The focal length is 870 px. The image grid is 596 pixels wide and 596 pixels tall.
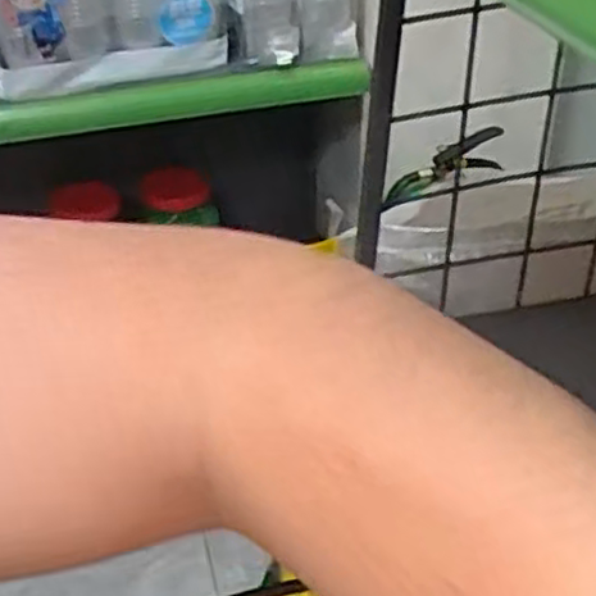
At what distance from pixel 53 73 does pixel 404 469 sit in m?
0.80

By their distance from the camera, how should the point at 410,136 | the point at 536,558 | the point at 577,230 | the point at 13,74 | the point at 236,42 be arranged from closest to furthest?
the point at 536,558, the point at 410,136, the point at 577,230, the point at 13,74, the point at 236,42

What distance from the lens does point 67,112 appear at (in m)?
0.91

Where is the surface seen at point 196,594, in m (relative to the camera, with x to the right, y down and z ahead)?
(-0.124, 0.360, 1.070)

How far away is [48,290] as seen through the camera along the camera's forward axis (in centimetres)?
20.2

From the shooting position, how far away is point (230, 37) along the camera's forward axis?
966 millimetres

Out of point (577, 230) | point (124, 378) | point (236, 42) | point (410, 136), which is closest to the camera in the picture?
point (124, 378)

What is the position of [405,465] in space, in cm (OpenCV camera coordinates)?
(2.3, 3.6, 19.0)

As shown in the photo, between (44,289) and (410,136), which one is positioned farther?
(410,136)

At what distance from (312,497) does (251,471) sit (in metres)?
0.01

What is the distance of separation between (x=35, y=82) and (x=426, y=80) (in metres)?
0.59

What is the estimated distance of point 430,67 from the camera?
0.43 meters

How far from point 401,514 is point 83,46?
796mm

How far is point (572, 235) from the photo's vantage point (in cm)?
52.5

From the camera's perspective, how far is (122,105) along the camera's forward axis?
93.5cm

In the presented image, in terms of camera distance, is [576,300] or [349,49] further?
[349,49]

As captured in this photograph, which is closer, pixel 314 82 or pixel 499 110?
pixel 499 110

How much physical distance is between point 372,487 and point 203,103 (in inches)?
32.03

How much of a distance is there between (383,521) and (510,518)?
0.03 meters

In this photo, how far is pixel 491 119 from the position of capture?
457 millimetres

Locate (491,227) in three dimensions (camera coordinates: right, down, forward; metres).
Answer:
(0.115, -0.042, 0.524)

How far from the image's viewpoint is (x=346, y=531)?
0.20 meters

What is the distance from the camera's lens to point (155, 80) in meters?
0.94
